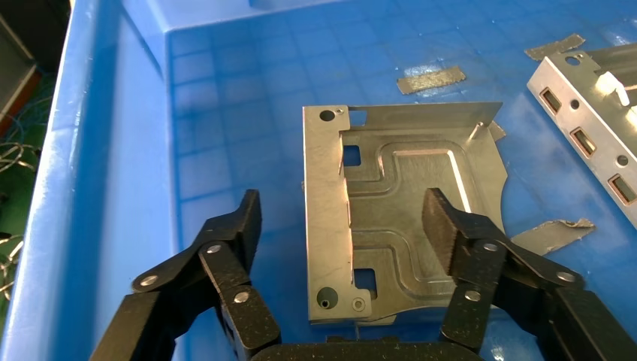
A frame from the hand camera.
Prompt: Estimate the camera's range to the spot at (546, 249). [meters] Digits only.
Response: 0.161

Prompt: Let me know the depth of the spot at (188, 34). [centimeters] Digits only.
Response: 24.3

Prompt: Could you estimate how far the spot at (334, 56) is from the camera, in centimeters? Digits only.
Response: 23.0

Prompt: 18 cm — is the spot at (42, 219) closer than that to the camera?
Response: Yes.

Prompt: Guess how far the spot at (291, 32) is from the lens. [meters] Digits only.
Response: 0.242

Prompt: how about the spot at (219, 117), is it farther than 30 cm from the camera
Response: No.

